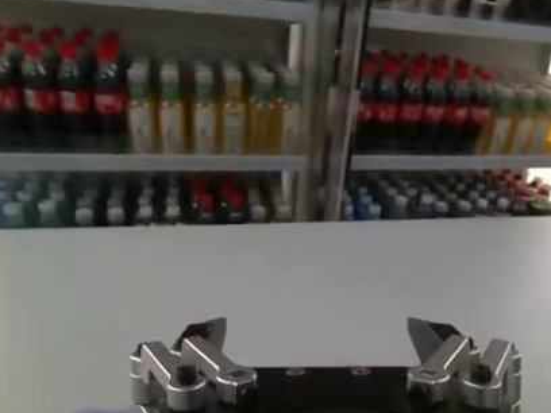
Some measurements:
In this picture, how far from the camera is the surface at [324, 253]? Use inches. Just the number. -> 21.8
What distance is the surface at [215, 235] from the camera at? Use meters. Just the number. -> 0.574
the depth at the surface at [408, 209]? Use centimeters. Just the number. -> 131.3
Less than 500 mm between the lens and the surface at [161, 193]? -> Nope.
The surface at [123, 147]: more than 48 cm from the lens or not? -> Yep.
